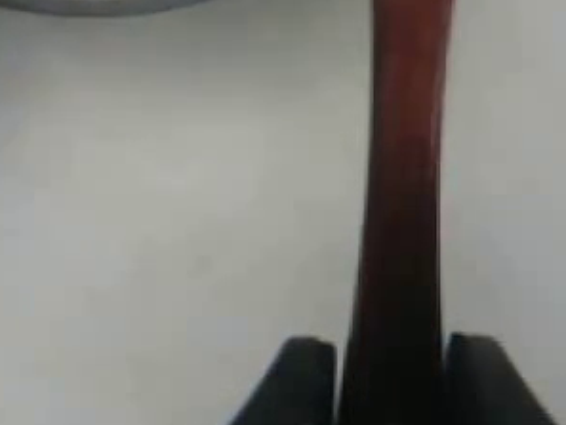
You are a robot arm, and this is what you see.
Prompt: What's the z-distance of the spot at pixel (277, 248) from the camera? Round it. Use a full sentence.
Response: From the lens, the spot at pixel (277, 248) is about 0.30 meters away.

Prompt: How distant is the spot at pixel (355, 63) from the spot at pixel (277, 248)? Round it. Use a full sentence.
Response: distance from the spot at pixel (277, 248) to the spot at pixel (355, 63) is roughly 0.06 meters

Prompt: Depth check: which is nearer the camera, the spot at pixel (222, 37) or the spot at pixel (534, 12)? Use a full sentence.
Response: Between the spot at pixel (534, 12) and the spot at pixel (222, 37), the nearer to the camera turns out to be the spot at pixel (222, 37).

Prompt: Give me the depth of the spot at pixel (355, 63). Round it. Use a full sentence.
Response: The z-distance from the camera to the spot at pixel (355, 63) is 0.28 meters.

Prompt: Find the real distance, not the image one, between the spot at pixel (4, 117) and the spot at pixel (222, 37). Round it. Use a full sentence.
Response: A string stretched from the spot at pixel (4, 117) to the spot at pixel (222, 37) would measure 0.06 meters.

